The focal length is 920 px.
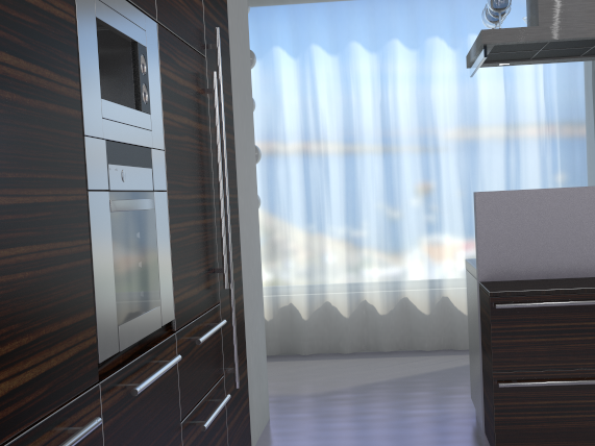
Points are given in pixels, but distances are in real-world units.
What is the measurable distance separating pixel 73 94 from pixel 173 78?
1049 mm

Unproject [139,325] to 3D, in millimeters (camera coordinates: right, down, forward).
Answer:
(-443, 288, 2588)

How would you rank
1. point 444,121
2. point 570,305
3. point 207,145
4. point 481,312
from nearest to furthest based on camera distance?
point 207,145
point 570,305
point 481,312
point 444,121

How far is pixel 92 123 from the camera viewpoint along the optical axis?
2273mm

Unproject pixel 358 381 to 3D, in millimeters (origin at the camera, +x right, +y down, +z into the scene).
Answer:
(433, 1119, 6468)

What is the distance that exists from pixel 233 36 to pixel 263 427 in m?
2.18

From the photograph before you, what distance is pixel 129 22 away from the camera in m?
2.66

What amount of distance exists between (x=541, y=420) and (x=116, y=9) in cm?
266

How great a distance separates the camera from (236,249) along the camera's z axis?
4262mm

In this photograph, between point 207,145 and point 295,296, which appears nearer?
point 207,145

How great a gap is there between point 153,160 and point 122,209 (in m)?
0.44

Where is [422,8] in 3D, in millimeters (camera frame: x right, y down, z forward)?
(1004, -1717, 7462)

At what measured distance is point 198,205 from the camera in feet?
11.4

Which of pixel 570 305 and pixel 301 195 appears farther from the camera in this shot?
pixel 301 195

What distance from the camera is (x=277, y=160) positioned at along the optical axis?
765 centimetres

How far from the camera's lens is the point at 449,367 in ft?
22.4

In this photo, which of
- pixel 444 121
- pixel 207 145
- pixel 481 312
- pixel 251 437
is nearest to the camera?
pixel 207 145

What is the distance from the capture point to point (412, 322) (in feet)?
24.8

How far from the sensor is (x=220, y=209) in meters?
3.72

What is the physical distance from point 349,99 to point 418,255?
1.39 m

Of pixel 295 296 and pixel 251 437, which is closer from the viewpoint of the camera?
pixel 251 437

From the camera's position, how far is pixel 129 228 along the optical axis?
255 centimetres

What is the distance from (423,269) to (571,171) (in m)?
1.41
